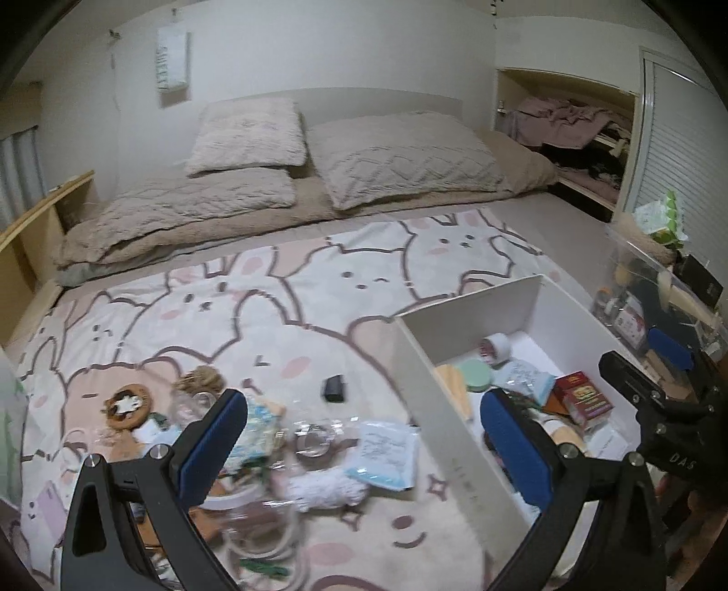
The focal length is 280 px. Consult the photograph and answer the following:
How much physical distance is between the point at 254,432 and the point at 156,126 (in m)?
1.14

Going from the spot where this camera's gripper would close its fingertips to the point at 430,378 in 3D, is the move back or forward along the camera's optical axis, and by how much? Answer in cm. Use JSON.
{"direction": "forward", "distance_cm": 11.6}

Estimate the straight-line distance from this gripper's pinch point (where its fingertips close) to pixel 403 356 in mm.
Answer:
183

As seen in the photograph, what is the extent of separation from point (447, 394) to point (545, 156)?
1372 mm

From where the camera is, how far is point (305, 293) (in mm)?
502

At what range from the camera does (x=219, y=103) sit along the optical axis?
696mm

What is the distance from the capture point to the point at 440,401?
0.24 meters

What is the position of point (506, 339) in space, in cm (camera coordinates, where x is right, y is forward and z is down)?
(20.6, 35.8, 4.0)

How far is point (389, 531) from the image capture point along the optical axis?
0.712 feet

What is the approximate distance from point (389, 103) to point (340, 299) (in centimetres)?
98.9

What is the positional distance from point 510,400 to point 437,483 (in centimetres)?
22.4

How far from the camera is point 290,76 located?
0.75 metres

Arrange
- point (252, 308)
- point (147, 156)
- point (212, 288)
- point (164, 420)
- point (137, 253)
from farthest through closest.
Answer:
point (147, 156) → point (137, 253) → point (212, 288) → point (252, 308) → point (164, 420)

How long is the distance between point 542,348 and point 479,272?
0.22 meters

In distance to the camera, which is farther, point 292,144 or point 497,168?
point 497,168

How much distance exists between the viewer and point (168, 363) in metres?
0.38

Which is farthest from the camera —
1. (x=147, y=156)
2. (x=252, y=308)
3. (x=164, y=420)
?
(x=147, y=156)

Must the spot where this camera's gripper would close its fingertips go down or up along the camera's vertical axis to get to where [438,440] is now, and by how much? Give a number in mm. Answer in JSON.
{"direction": "down", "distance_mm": 97}

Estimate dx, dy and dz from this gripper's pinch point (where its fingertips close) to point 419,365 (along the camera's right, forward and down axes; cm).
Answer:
(5.7, 13.7, 1.8)

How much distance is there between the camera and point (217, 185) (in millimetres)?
663

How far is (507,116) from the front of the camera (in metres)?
1.03

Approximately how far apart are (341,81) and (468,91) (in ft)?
2.14

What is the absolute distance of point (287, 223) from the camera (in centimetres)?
71.0

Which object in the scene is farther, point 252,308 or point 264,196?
point 264,196

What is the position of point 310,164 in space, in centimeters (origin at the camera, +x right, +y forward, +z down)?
(-17.2, 84.8, -50.2)

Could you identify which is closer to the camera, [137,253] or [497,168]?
[137,253]

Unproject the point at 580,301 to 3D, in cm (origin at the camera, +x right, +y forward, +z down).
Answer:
(48.2, 47.6, -2.2)
